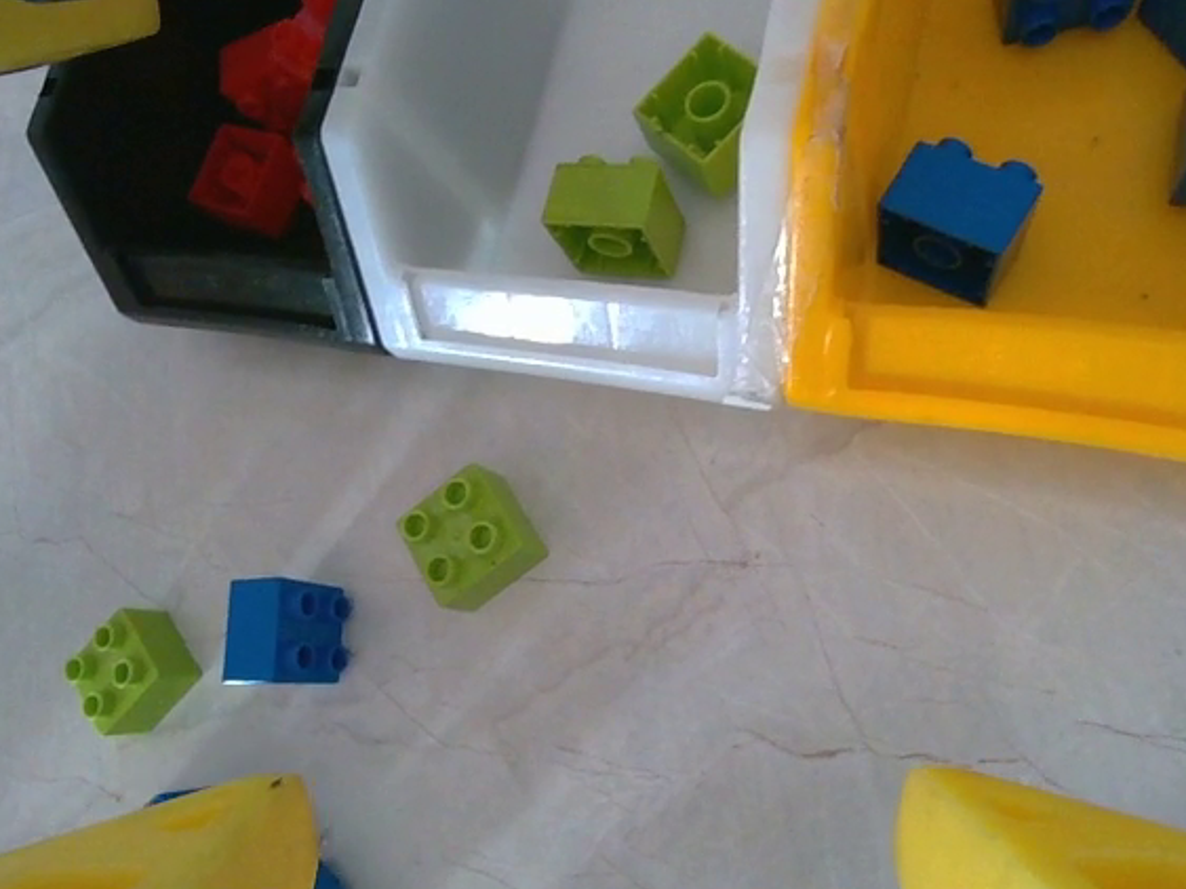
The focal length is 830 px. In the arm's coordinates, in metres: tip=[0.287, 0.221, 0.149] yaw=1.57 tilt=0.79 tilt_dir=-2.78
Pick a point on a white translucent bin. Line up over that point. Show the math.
White translucent bin: pixel (557, 321)
Going straight down, the gripper lands at: (775, 762)
Offset right in the picture ≈ -0.044 m
Offset up in the picture ≈ 0.113 m
Picture right, in the arm's axes = (cos(yaw), sin(yaw)) = (cos(1.57), sin(1.57)) = (0.001, 1.000)
Picture up, in the arm's axes = (-sin(yaw), cos(yaw)) = (-1.000, 0.001)
Move = offset right × picture right + offset up × picture up = -0.044 × (0.001, 1.000) + 0.113 × (-1.000, 0.001) = (-0.113, -0.044) m
Goal = tip + move = (0.287, 0.221) + (-0.113, -0.044) = (0.174, 0.177) m
Distance to move = √((-0.113)² + (-0.044)²) = 0.121 m
Already lined up (within 0.02 m)? 0.121 ≥ 0.02, so no
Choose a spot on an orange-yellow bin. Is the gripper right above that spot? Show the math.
Orange-yellow bin: pixel (1020, 352)
Going straight down, the gripper lands at: (775, 762)
Offset right in the picture ≈ 0.064 m
Offset up in the picture ≈ 0.085 m
Picture right, in the arm's axes = (cos(yaw), sin(yaw)) = (cos(1.57), sin(1.57)) = (0.001, 1.000)
Picture up, in the arm's axes = (-sin(yaw), cos(yaw)) = (-1.000, 0.001)
Move = offset right × picture right + offset up × picture up = 0.064 × (0.001, 1.000) + 0.085 × (-1.000, 0.001) = (-0.085, 0.064) m
Goal = tip + move = (0.287, 0.221) + (-0.085, 0.064) = (0.202, 0.285) m
Distance to move = √((-0.085)² + 0.064²) = 0.106 m
Lined up (within 0.02 m)? 0.106 ≥ 0.02, so no
